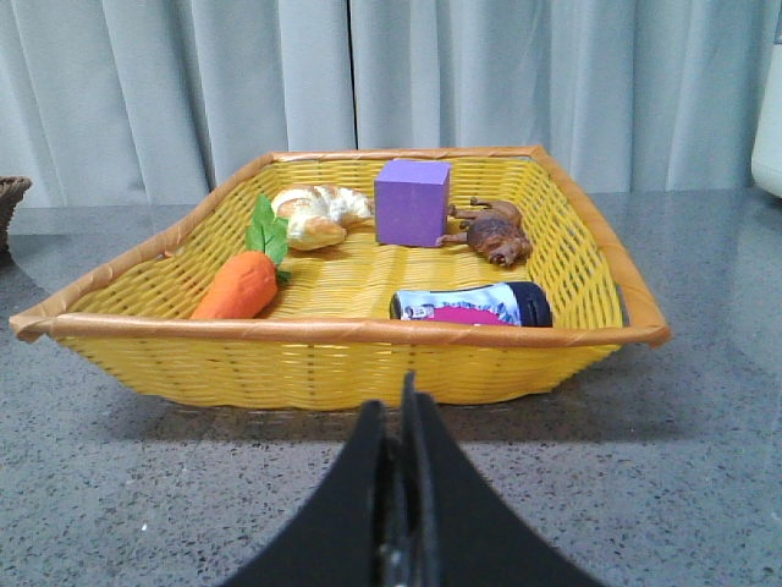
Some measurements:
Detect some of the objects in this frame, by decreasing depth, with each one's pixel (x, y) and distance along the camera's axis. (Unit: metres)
- white cylindrical object: [766, 155]; 0.620 m
- purple cube: [411, 196]; 0.506 m
- beige croissant: [319, 217]; 0.504 m
- brown plush toy: [494, 231]; 0.476 m
- orange carrot: [247, 281]; 0.396 m
- yellow basket: [329, 340]; 0.256 m

